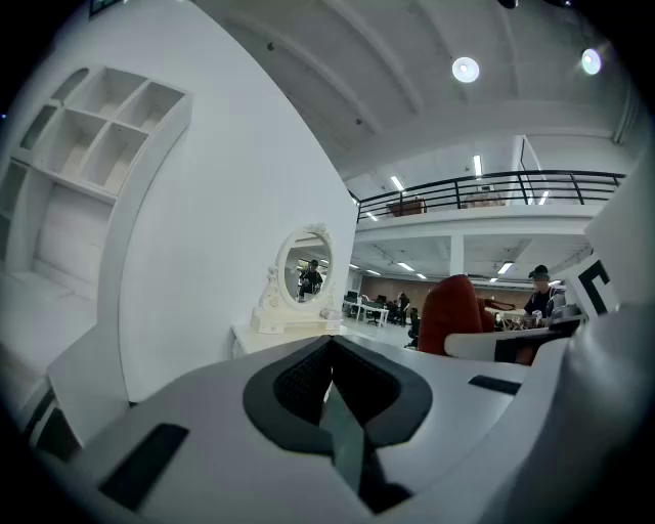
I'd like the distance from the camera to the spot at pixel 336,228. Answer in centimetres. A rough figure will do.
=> approx. 140 cm
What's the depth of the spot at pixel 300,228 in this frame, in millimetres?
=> approx. 1111 mm
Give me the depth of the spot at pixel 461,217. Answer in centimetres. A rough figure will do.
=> approx. 211 cm
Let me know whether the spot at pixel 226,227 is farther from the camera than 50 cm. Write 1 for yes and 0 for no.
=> 1
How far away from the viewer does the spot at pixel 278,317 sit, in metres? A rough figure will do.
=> approx. 0.98 m
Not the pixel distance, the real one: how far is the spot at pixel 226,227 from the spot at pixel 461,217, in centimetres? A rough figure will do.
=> approx. 317 cm
